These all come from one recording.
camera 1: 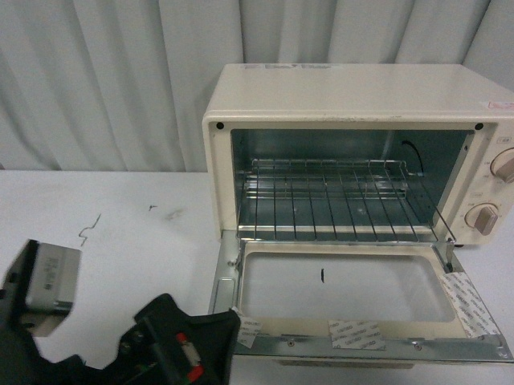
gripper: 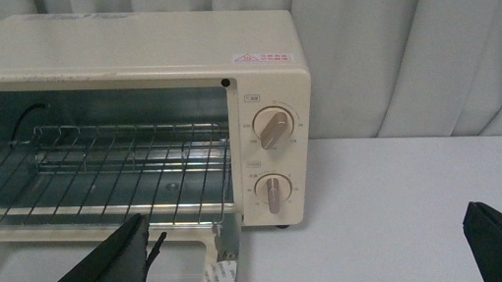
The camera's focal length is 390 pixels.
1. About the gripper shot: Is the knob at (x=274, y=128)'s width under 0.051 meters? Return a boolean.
True
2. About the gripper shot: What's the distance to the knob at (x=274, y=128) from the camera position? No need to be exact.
Roughly 0.34 meters.
